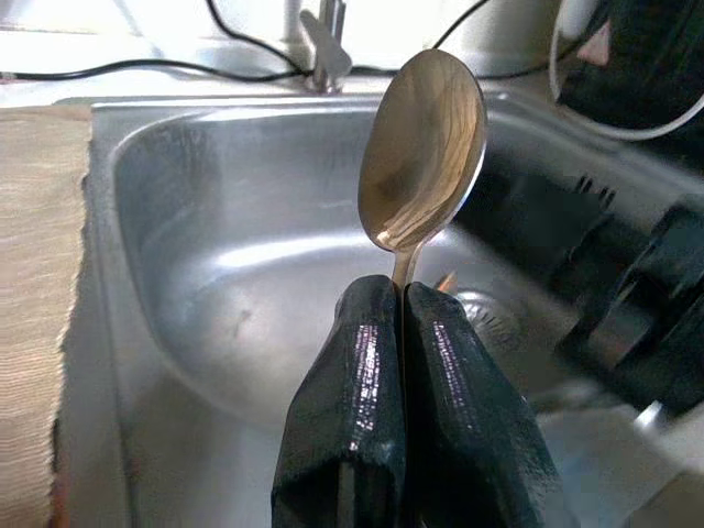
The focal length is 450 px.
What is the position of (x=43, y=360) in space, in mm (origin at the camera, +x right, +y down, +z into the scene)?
(-120, 36, 169)

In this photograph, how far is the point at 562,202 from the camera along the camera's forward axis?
51.9cm

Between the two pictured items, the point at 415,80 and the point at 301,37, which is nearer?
the point at 415,80

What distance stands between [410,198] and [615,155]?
0.46m

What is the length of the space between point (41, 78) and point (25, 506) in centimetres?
40.2

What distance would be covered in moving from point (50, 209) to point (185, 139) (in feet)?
0.56

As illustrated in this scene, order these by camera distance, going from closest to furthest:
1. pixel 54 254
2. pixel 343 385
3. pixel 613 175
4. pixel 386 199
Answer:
1. pixel 343 385
2. pixel 386 199
3. pixel 54 254
4. pixel 613 175

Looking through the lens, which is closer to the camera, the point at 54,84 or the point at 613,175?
the point at 54,84

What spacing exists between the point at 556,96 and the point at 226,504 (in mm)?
621

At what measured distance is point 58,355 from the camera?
17.1 cm

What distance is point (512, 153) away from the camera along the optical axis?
0.55 meters

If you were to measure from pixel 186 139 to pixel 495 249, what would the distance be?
40.2 cm

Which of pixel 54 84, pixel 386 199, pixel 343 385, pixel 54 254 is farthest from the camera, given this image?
pixel 54 84

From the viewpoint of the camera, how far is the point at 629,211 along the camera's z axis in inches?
18.16

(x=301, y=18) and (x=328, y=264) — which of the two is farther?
(x=328, y=264)

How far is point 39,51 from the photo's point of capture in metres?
0.40

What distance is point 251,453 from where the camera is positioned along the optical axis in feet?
0.51

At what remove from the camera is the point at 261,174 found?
46.6 cm

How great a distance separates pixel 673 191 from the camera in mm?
434

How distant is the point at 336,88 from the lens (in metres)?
0.50

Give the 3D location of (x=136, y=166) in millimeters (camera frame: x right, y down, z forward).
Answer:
(-173, -77, 347)

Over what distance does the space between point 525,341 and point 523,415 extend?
1.592ft

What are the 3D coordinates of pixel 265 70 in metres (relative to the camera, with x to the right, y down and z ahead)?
(-0.102, -0.216, 0.494)
